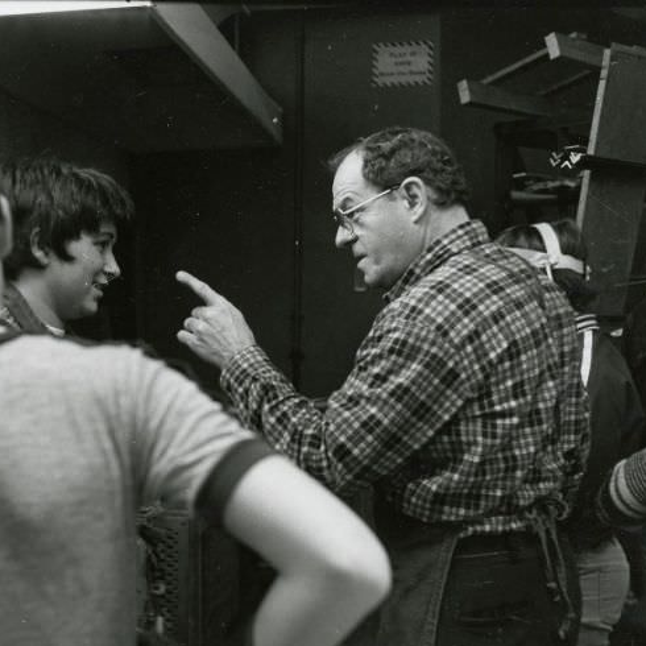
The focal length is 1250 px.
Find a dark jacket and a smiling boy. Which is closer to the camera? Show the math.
Dark jacket: at (604, 431), depth ~ 209.7 cm
Smiling boy: at (61, 241), depth ~ 184.9 cm
Depths: 184.9 < 209.7
Closer to the camera: smiling boy
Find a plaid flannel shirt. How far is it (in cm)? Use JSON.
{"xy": [442, 393], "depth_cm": 171.7}
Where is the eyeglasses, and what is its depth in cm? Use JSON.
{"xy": [353, 208], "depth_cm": 187.7}
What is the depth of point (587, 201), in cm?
224.5
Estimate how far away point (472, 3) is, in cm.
225.9
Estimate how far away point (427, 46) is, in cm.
223.2
